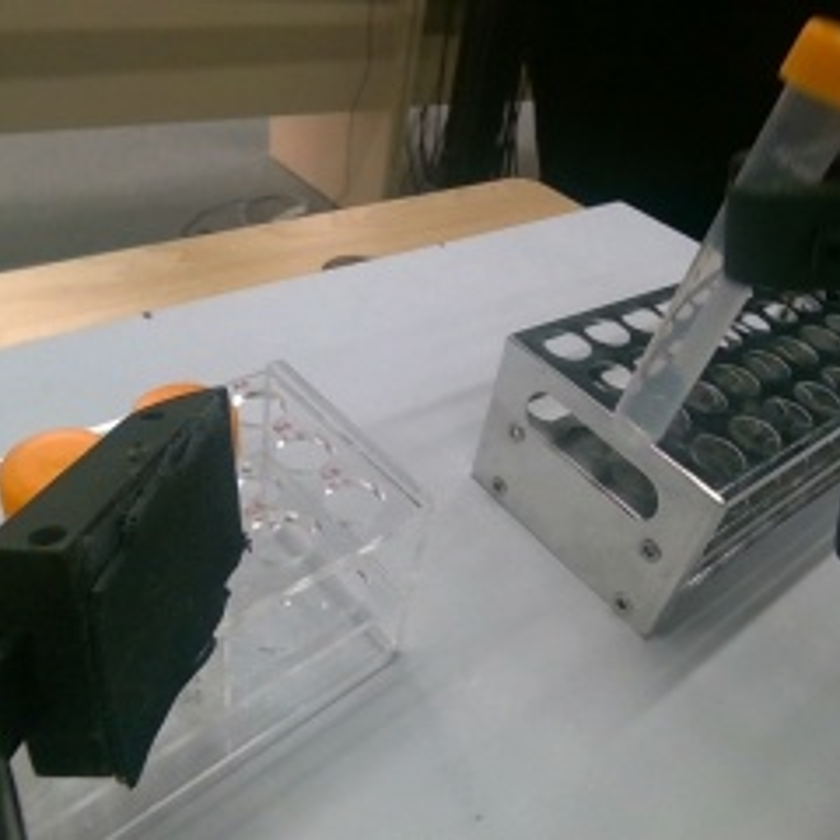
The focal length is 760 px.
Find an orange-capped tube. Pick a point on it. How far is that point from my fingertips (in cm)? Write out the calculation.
Where the fingertips would meet: pixel (528, 433), depth ~ 11.2 cm
Orange-capped tube: pixel (47, 449), depth ~ 13.5 cm
Ahead = object depth - fingertip depth = 13.5 - 11.2 = 2.3 cm
Right of the fingertips ~ -8.4 cm
Down from the fingertips ~ 0.3 cm
Total distance = sqrt(ahead**2 + right**2 + down**2) = sqrt(2.3**2 + (-8.4)**2 + 0.3**2) = 8.7 cm
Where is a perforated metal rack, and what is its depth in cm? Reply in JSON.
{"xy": [645, 512], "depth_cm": 26.8}
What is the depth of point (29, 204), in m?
1.836
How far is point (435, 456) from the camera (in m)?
0.340
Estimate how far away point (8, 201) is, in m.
1.825
